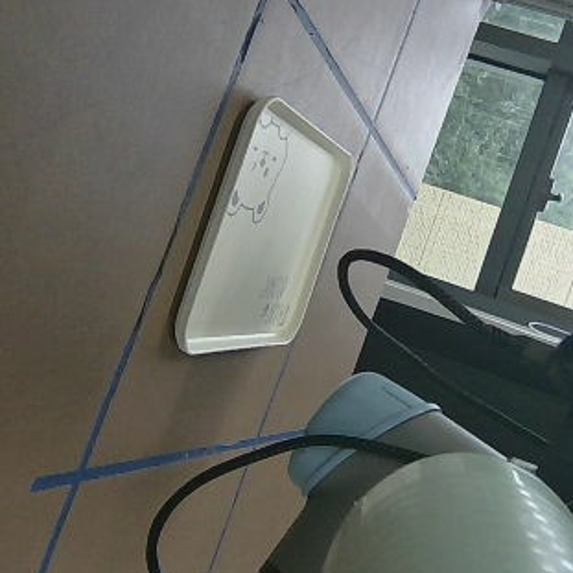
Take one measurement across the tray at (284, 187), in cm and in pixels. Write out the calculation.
Real size ≈ 22.6 cm
Edges: (227, 349), (307, 120)
Apparent size = √((307 − 227)² + (349 − 120)²) = 243 px
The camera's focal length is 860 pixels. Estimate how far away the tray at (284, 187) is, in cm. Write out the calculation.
Depth = focal length × real size ÷ apparent size = 860 × 22.6 ÷ 243 = 80.0 cm
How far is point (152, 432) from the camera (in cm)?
70.5
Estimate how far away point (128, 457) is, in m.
0.674
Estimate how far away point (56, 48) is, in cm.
43.3
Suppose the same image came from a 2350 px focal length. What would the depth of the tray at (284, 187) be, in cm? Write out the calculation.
Depth = focal length × real size ÷ apparent size = 2350 × 22.6 ÷ 243 = 218.6 cm
